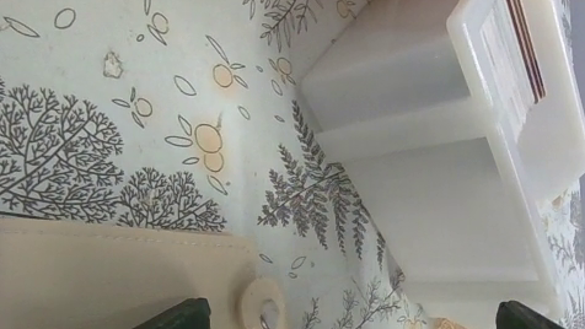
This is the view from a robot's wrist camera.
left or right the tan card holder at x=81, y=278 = left
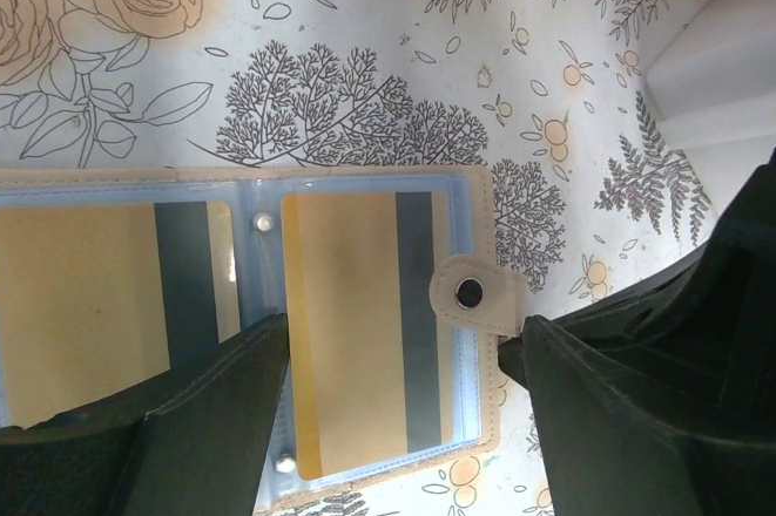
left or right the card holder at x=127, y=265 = left
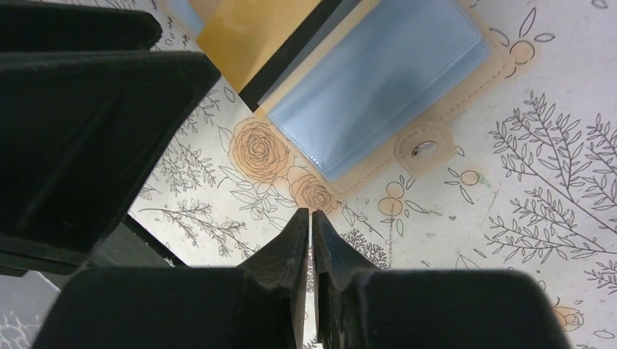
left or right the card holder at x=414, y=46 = right
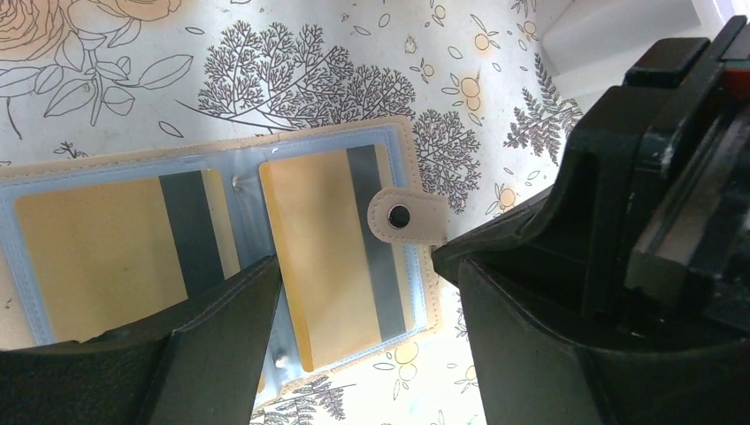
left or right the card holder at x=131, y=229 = left
